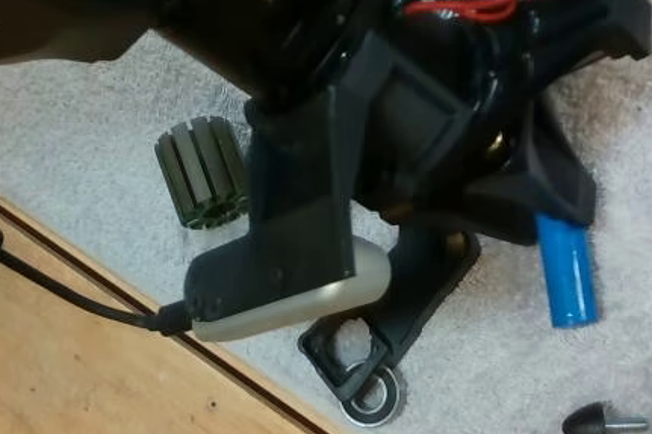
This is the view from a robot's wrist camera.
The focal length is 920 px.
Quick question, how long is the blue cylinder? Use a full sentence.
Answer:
The real-world length of the blue cylinder comes to approximately 4.3 centimeters.
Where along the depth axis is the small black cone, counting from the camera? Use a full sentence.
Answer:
Looking through the camera, the small black cone is about 36.5 centimeters away.
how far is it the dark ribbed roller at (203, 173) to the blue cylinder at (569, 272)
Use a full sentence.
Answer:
The straight-line distance between the dark ribbed roller and the blue cylinder is 17.3 centimeters.
